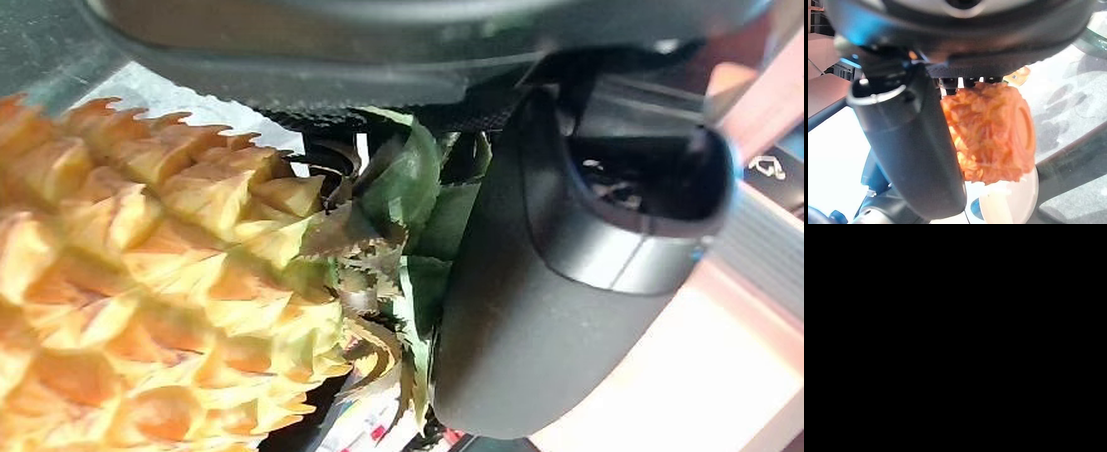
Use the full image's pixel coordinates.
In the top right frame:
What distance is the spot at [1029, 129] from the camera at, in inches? Somewhere near 4.4 in.
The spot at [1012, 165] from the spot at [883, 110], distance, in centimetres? They're about 9.1 cm apart.
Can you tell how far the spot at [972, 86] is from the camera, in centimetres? Looks like 11.9 cm.
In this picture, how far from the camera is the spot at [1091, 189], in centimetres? That's 21.0 cm.
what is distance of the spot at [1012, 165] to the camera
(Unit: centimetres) 10.0 cm.
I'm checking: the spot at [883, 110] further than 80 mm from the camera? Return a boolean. false
